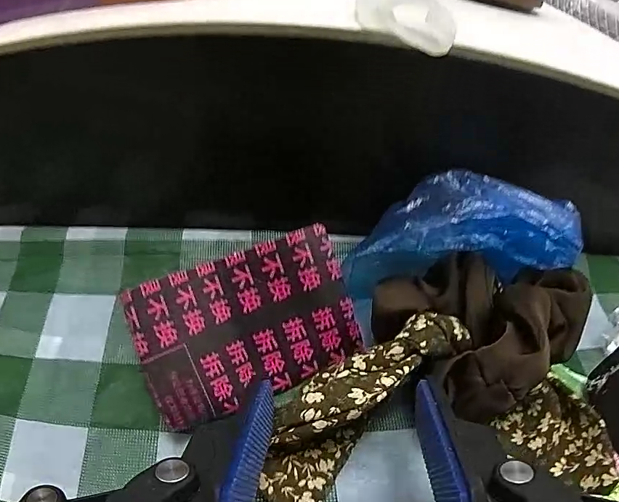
Judging from the image, how far is the spot at (18, 108) from the spot at (120, 313)?
A. 5.0 centimetres B. 9.9 centimetres
B.
Give me the range from the camera to the spot at (18, 108).
A. 15.3 centimetres B. 33.4 centimetres
A.
The spot at (257, 253) to the spot at (513, 498), how far?
A. 11.0 centimetres B. 20.5 centimetres
A.
Can you see whether the spot at (513, 498) or the spot at (94, 435) is farther from the camera?
A. the spot at (94, 435) B. the spot at (513, 498)
A.
Using depth, how far is the spot at (354, 288) from the spot at (94, 435)?
A. 5.5 centimetres B. 10.8 centimetres C. 2.8 centimetres D. 21.2 centimetres
B.
please estimate depth for the spot at (257, 253)
A. 15.1 centimetres B. 24.7 centimetres
A.
Say which is nearer to the lens: the spot at (120, 313) or the spot at (461, 373).
A. the spot at (120, 313) B. the spot at (461, 373)
B.
